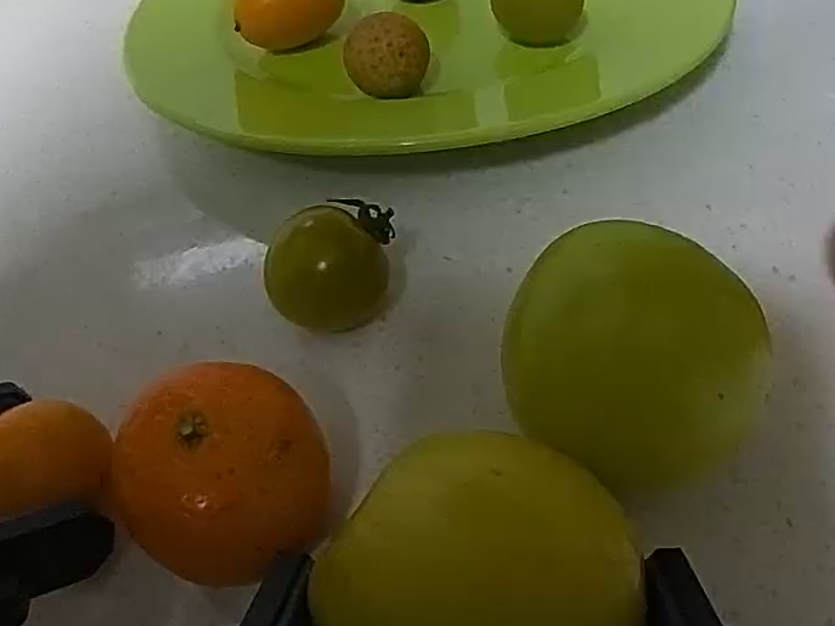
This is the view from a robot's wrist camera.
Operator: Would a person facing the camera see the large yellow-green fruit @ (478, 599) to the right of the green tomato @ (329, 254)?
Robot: No.
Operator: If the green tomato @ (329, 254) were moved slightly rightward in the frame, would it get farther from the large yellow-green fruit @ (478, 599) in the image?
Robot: No.
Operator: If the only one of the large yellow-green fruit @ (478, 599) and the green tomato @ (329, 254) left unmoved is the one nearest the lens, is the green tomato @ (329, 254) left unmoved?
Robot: No.
